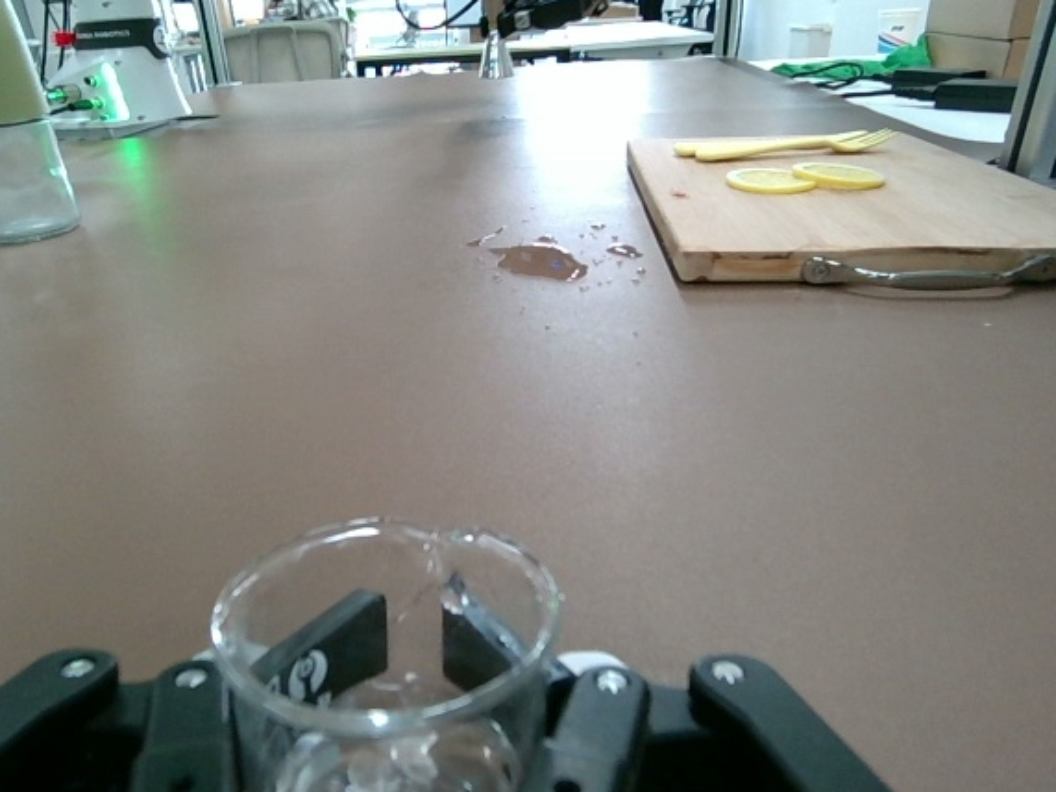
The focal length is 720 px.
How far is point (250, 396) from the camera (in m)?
0.29
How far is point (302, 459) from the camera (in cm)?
24.7
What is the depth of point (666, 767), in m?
0.10
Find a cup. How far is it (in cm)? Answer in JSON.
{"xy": [383, 643], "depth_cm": 14.1}
